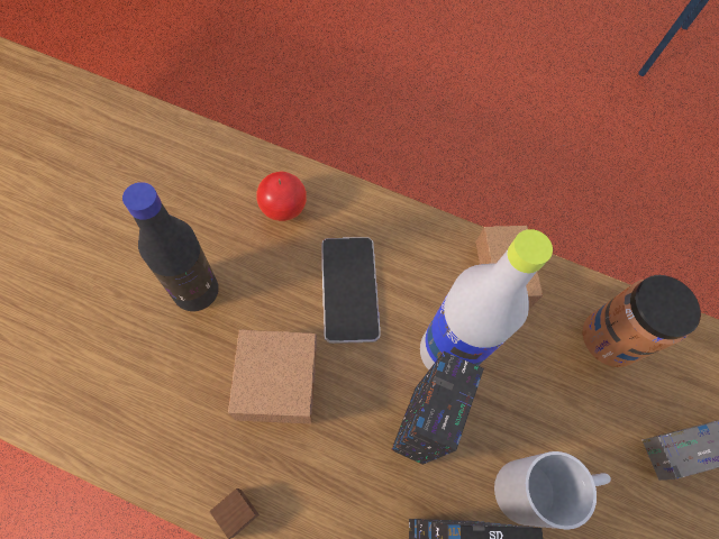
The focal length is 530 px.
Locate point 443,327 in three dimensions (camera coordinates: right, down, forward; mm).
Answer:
(88, 61, 553)

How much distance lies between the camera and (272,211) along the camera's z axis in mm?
701

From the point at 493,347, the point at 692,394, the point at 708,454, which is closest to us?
the point at 493,347

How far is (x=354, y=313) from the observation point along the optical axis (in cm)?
68.5

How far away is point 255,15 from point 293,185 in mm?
1791

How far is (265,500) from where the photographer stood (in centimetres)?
59.7

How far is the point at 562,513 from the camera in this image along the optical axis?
0.570 metres

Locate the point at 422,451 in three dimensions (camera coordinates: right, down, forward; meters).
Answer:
(0.065, 0.187, 0.542)

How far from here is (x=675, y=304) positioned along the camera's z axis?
1.907 ft

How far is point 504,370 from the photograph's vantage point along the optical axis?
2.216ft

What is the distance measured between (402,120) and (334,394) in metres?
1.549

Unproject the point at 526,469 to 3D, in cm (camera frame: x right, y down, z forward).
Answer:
(16.8, 20.2, 53.3)

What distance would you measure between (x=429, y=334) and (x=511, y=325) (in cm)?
14.2

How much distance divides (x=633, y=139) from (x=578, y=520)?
6.196ft

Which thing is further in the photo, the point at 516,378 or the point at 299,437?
the point at 516,378

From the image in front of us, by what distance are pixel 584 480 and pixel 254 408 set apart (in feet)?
1.157

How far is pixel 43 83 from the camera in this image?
32.11 inches

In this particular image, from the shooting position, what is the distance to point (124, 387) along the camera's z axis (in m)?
0.637

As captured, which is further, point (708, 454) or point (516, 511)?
point (708, 454)

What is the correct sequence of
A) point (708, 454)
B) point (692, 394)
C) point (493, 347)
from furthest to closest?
point (692, 394)
point (708, 454)
point (493, 347)

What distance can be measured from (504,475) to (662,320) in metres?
0.242

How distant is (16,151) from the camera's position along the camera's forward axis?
2.505ft
